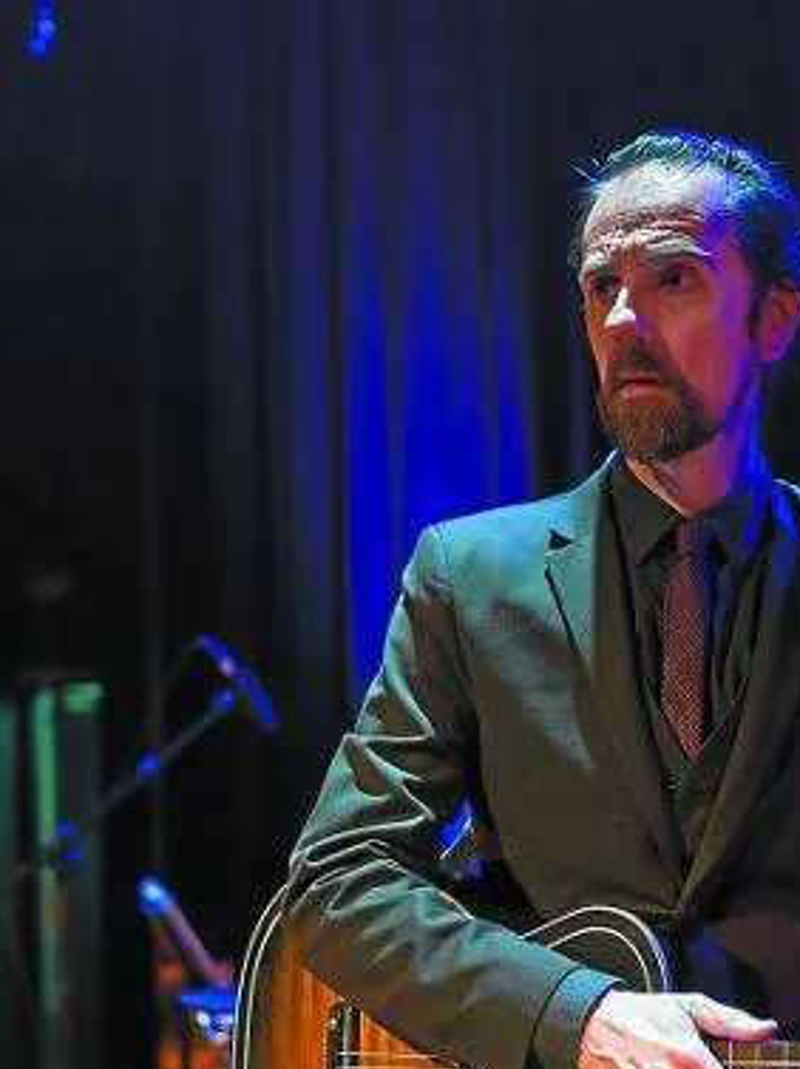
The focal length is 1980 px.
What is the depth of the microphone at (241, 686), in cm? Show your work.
Edge pixels: (210, 636), (273, 731)
Physical span across the view ~ 29.5 cm
Span in the image = sqrt((273 - 210)**2 + (731 - 636)**2) = 114 px
Distance from the camera = focal length * physical span / span in the image = 1980 * 29.5 / 114 = 512.4 cm
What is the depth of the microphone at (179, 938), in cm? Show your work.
Edge pixels: (140, 879), (222, 987)
Physical span across the view ~ 35.7 cm
Span in the image = sqrt((222 - 140)**2 + (987 - 879)**2) = 136 px
Distance from the camera = focal length * physical span / span in the image = 1980 * 35.7 / 136 = 519.8 cm
